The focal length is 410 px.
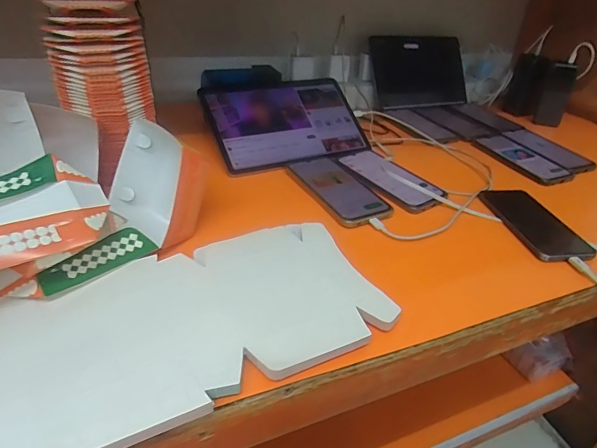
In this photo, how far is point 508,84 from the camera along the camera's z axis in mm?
898

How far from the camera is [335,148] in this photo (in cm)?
66.4

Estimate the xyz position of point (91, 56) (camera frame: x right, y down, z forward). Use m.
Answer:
(-0.235, -0.191, 0.487)

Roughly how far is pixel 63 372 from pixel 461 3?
983mm

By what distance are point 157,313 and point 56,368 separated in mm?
80

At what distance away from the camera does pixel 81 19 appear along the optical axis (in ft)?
1.586

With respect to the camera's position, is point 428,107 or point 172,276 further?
point 428,107

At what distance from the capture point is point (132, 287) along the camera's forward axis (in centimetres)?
38.9

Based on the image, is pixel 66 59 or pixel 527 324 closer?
pixel 527 324

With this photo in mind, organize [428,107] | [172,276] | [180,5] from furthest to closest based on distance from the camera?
[428,107]
[180,5]
[172,276]

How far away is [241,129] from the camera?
625 mm

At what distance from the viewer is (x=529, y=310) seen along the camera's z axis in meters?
0.413

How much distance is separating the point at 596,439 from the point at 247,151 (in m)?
1.150

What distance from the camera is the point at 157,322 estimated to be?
0.358 metres

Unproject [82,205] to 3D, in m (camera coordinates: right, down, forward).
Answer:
(-0.191, -0.017, 0.381)

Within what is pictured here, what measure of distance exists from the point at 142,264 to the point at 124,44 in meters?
0.275

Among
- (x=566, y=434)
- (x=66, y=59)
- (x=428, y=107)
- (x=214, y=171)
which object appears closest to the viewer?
(x=66, y=59)

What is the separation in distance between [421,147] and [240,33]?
0.409 meters

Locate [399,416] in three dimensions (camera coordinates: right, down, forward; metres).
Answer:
(0.257, 0.487, 1.034)

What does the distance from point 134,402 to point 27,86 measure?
69.5cm

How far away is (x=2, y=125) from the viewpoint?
43.6cm

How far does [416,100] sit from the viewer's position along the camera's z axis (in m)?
0.926
